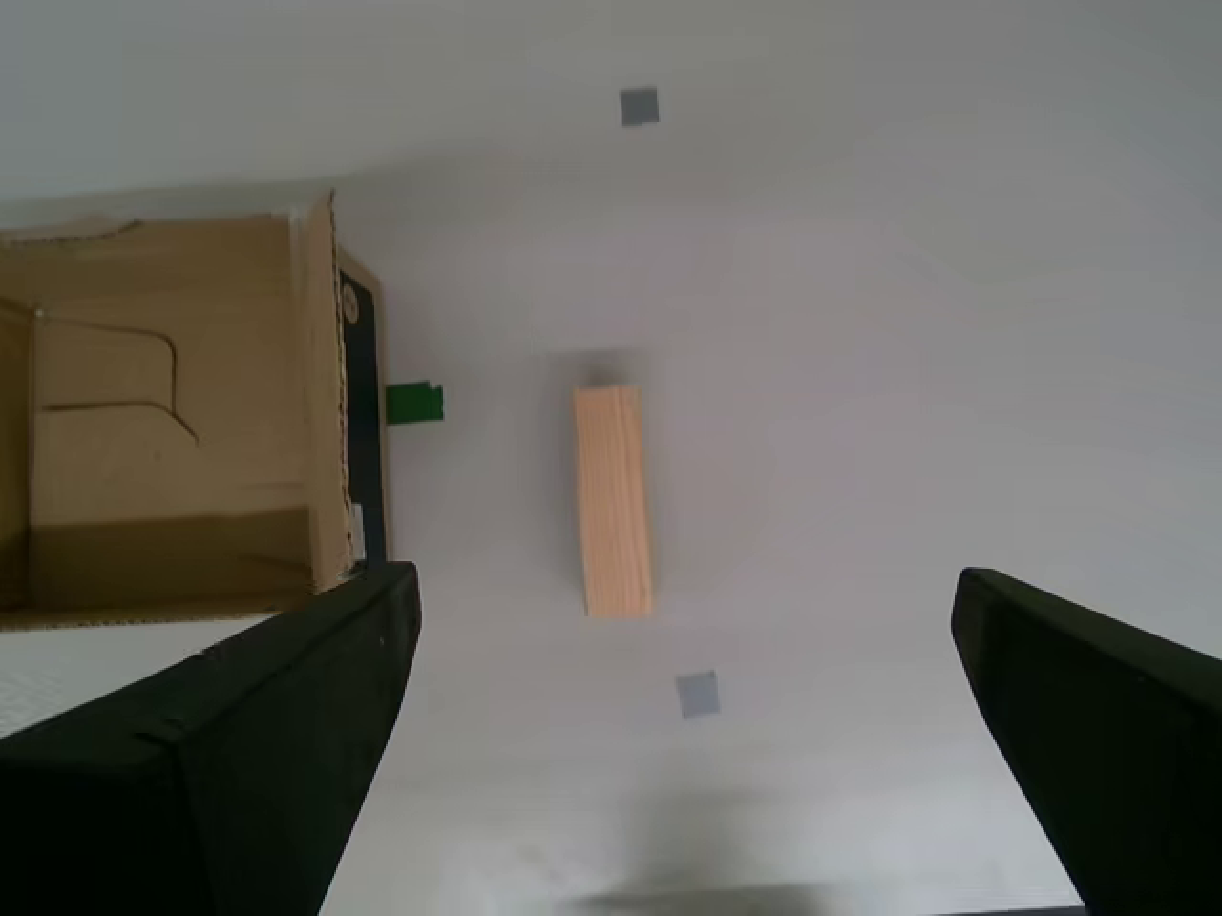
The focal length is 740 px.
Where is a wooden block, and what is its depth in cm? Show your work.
Pixel: (613, 510)
Endpoints: (605, 387), (619, 616)
Span in pixels = √((619 - 605)² + (616 - 387)²) = 229 px
True span ≈ 12.4 cm
Distance = focal length · true span / span in pixels = 740 · 12.4 / 229 = 40.1 cm
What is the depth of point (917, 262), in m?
0.475
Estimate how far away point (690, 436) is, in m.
0.467
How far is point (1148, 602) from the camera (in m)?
0.451
